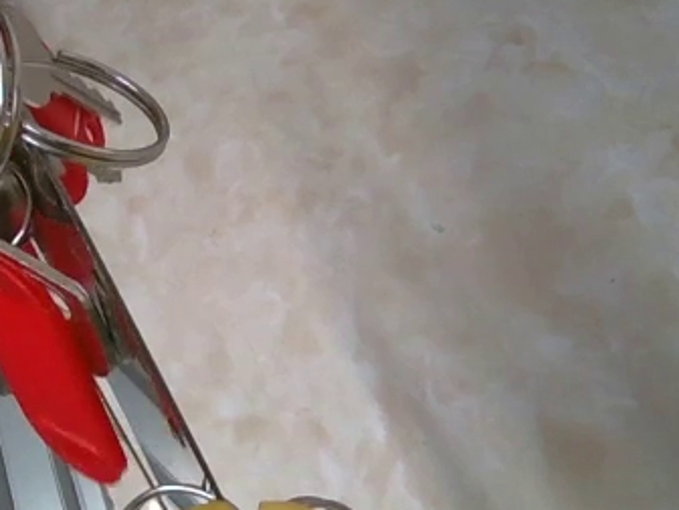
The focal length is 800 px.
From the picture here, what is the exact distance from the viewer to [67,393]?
134mm

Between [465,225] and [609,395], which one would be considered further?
[465,225]

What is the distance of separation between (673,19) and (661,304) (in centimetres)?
14.3

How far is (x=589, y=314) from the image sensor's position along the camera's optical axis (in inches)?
12.20

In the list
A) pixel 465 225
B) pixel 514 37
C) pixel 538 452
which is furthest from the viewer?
pixel 514 37

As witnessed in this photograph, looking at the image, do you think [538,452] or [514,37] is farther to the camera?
[514,37]

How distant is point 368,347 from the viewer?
0.33 m

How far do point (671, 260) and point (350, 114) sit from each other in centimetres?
15.9

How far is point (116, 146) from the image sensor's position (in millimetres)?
424

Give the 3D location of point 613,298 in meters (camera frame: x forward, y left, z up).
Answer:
(0.311, -0.102, -0.016)

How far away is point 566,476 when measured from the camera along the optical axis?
0.28 metres

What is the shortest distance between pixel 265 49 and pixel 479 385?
22.5 centimetres

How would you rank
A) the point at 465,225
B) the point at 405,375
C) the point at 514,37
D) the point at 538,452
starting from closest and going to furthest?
1. the point at 538,452
2. the point at 405,375
3. the point at 465,225
4. the point at 514,37

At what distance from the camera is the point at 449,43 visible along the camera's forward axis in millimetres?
399

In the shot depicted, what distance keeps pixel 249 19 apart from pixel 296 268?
17.2 centimetres

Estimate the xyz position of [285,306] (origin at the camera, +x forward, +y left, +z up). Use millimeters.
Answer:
(345, 24, -22)

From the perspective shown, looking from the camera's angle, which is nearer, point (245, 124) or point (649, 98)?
point (649, 98)

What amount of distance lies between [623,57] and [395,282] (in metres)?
0.14

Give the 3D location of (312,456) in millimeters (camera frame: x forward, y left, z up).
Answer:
(307, 11, -77)

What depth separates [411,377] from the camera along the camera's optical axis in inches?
12.38

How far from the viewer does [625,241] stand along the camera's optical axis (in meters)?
0.32

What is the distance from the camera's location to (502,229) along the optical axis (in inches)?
13.30

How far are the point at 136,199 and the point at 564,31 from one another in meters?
0.22
